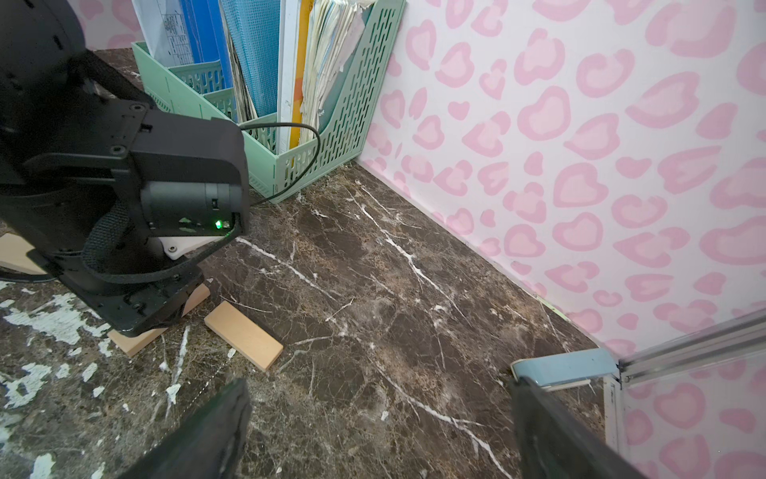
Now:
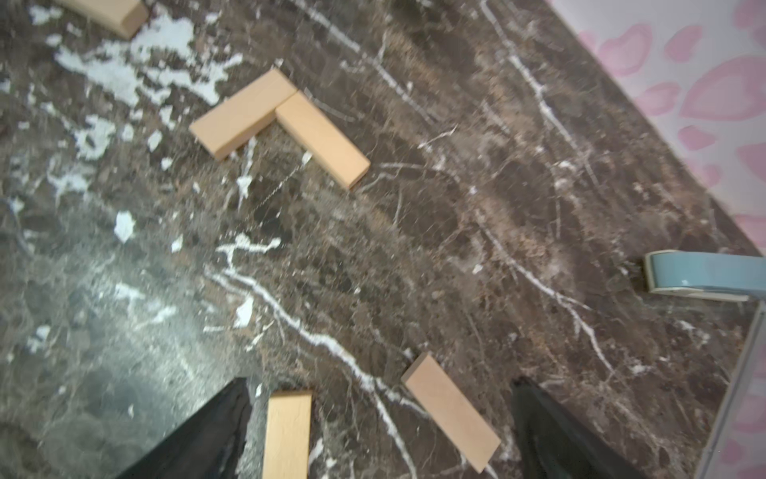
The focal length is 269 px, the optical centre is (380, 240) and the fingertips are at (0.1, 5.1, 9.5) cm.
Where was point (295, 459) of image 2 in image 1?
out of view
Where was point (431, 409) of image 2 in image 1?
out of view
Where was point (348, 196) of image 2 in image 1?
[268, 379]
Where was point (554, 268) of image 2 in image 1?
[446, 396]
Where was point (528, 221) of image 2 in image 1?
[418, 360]
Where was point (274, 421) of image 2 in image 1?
out of view
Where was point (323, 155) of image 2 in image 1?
[242, 348]
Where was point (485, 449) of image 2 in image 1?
out of view
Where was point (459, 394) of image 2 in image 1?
out of view
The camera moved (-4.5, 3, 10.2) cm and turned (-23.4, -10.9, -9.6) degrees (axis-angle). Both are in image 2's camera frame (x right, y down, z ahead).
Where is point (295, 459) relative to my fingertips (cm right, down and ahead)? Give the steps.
Match in image 1: out of view, so can't triangulate
Depth by eye ≈ 18.7 cm
Right of the camera ≈ -5.9 cm
Down from the camera ≈ 14.3 cm
From the fingertips = (right, down, depth) − fingertips = (-5.9, 14.3, 18.7) − (0.1, 5.1, 9.5) = (-6.0, 9.2, 9.2) cm
Between the fingers? no
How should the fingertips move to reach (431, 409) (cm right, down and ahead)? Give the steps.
Match in image 1: out of view, so can't triangulate
Depth by eye ≈ 21.3 cm
Right of the camera ≈ 4.0 cm
Down from the camera ≈ 12.5 cm
From the fingertips = (right, down, depth) − fingertips = (4.0, 12.5, 21.3) − (0.1, 5.1, 9.5) = (3.9, 7.4, 11.8) cm
Between the fingers? no
